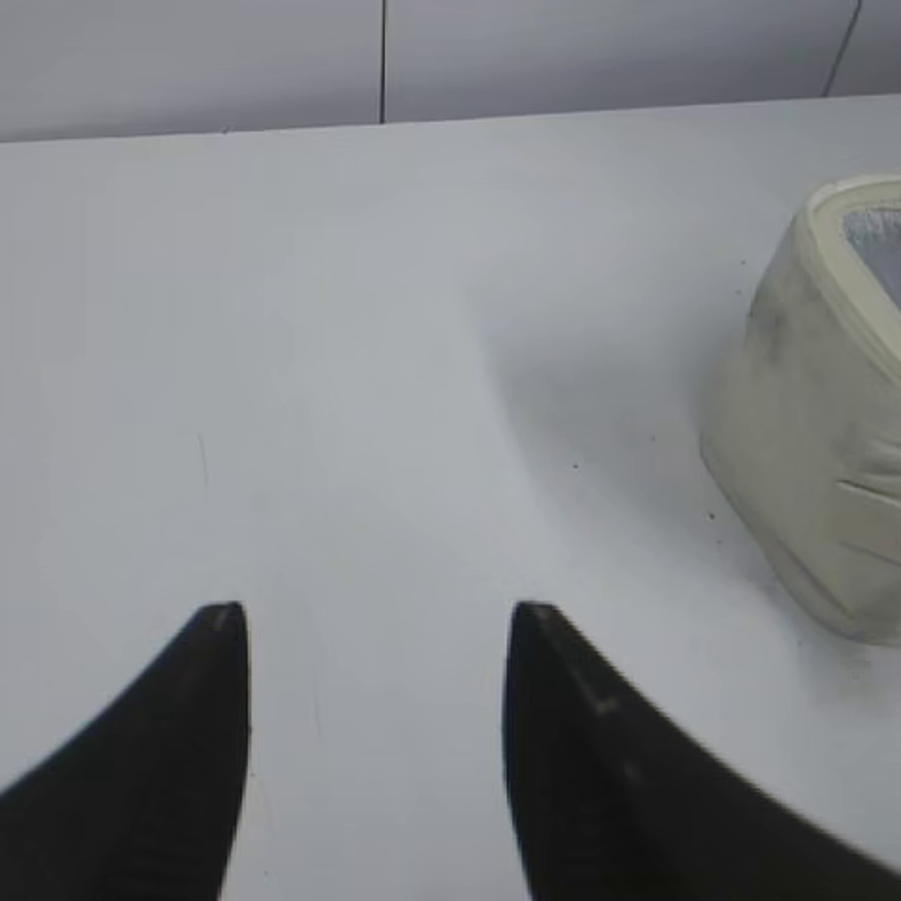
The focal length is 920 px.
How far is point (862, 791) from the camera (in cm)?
35.5
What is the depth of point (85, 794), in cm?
7.5
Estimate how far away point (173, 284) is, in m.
0.551
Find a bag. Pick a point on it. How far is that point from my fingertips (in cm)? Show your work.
Where the fingertips would meet: pixel (378, 690), depth ≈ 12.0 cm
Bag: pixel (853, 432), depth ≈ 33.7 cm
Forward = object depth − fingertip depth = 33.7 − 12.0 = 21.7 cm
Right of the fingertips ≈ 17.7 cm
Down from the fingertips ≈ -3.0 cm
Distance = √(forward² + right² + down²) = √(21.7² + 17.7² + (-3.0)²) = 28.2 cm
